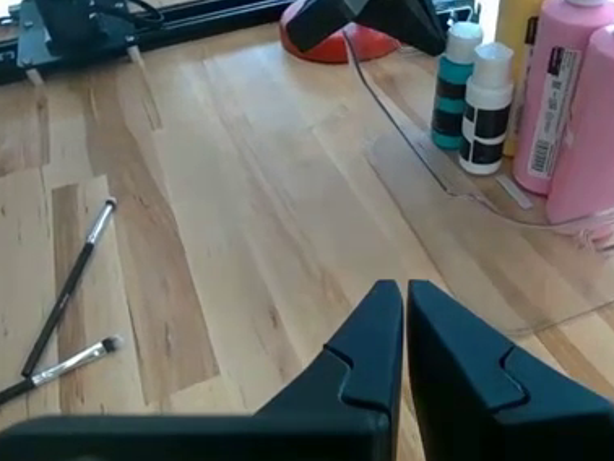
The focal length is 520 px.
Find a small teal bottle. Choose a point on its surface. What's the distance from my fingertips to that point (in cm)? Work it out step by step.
Where the fingertips would meet: at (408, 299), depth ≈ 10.9 cm
Small teal bottle: at (466, 31), depth ≈ 39.0 cm
Ahead = object depth − fingertip depth = 39.0 − 10.9 = 28.1 cm
Right of the fingertips ≈ 7.1 cm
Down from the fingertips ≈ -15.3 cm
Straight-line distance = √(ahead² + right² + down²) = √(28.1² + 7.1² + (-15.3)²) = 32.8 cm
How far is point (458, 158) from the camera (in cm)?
44.4
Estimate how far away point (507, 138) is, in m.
0.420
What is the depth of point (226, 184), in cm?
43.2
